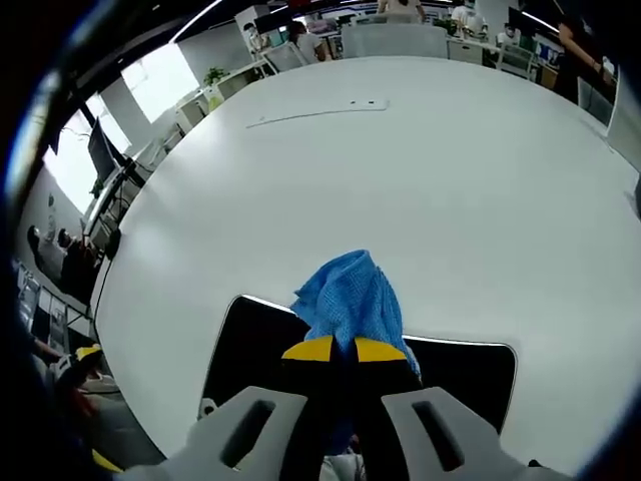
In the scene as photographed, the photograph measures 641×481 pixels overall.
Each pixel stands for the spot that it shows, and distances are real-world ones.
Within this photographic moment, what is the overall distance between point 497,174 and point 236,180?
34.8 cm

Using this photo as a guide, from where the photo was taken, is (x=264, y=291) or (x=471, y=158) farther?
(x=471, y=158)

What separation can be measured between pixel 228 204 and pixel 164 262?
0.13 meters

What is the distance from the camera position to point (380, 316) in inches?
4.44

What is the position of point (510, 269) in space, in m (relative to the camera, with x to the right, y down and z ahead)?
(0.149, 0.021, 0.127)

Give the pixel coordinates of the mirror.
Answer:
[250, 351]

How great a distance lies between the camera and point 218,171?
318 mm

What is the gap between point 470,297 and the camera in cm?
12.8

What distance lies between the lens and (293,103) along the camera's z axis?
0.41m

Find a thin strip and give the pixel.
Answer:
(315, 113)

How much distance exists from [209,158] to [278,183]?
252mm

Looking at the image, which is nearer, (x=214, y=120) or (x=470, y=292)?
(x=470, y=292)

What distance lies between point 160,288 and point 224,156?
0.872ft

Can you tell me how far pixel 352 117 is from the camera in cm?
30.4

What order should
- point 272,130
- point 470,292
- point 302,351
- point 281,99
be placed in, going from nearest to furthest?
point 302,351, point 470,292, point 272,130, point 281,99

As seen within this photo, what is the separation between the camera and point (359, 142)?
0.26m

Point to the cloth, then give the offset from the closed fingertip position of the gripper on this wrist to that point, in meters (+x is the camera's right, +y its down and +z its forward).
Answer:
[351, 296], offset (0.000, -0.026, -0.012)

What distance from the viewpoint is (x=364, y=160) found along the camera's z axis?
0.764 ft

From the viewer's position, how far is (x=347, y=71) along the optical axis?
50.6cm

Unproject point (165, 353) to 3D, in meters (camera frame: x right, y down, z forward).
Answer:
(-0.190, 0.126, 0.162)
